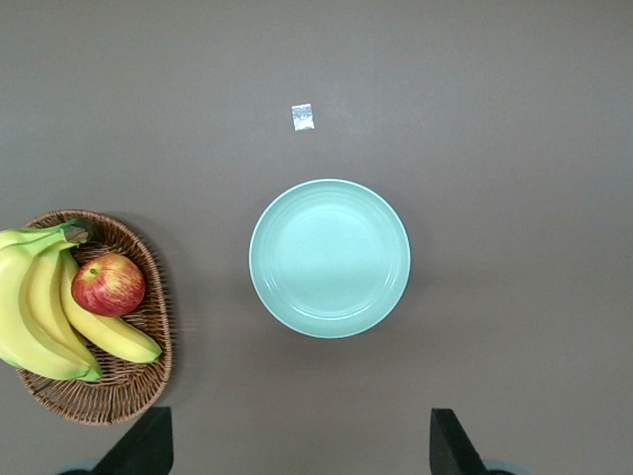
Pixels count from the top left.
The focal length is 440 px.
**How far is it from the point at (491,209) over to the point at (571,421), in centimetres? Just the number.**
31.0

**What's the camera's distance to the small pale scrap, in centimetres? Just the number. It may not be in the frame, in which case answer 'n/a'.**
53.9

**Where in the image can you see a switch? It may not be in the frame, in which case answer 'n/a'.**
n/a

